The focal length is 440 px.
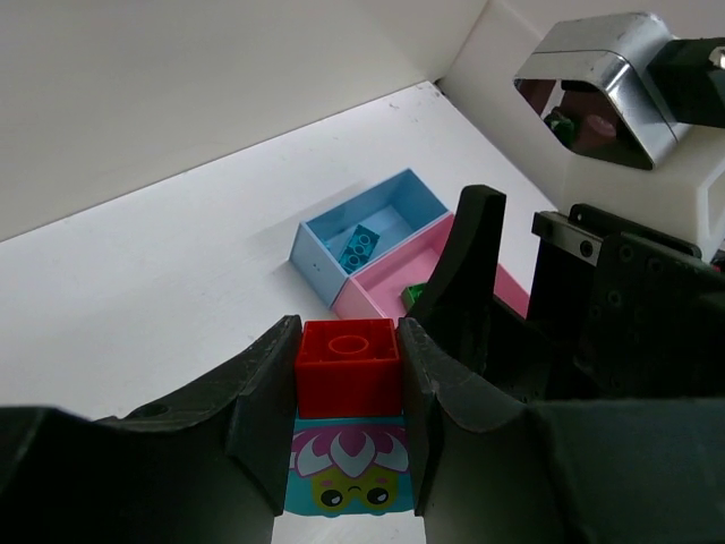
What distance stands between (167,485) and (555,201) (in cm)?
79.3

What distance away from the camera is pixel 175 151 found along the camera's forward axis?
47.3cm

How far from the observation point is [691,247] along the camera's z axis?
128 millimetres

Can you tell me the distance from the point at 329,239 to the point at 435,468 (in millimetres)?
459

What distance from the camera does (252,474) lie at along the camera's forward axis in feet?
0.29

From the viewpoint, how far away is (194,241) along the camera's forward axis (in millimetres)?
473

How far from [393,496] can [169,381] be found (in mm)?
325

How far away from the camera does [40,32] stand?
29.1cm

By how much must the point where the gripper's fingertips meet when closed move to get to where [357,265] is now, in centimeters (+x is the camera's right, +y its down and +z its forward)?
(-0.4, -3.0, 34.8)

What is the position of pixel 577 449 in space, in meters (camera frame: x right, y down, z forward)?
(0.016, 0.013, 0.032)

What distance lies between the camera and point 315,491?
0.14 meters

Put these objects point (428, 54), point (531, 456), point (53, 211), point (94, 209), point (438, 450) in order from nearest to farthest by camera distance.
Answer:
point (531, 456)
point (438, 450)
point (53, 211)
point (94, 209)
point (428, 54)

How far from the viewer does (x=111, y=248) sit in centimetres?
44.1

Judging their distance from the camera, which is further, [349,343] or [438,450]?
[349,343]

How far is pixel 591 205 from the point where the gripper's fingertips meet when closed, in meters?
0.10

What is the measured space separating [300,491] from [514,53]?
2.409ft

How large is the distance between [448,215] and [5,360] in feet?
1.46

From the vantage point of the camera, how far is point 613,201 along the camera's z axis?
0.15 metres

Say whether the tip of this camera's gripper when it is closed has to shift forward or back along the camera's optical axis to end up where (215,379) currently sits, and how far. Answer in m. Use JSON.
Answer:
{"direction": "back", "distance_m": 0.057}

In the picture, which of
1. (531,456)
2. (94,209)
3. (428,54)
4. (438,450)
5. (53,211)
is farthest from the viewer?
(428,54)

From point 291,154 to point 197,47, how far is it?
20.1cm

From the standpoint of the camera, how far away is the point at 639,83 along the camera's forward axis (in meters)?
0.12

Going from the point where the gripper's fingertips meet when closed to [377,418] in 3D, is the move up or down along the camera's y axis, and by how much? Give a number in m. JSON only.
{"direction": "down", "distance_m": 0.026}

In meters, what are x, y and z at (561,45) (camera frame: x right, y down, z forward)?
(0.062, -0.074, 0.139)

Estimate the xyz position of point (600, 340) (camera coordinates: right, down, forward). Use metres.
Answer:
(0.079, 0.021, 0.148)

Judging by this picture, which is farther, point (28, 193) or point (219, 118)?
point (219, 118)

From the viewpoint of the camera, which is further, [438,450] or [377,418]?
[377,418]
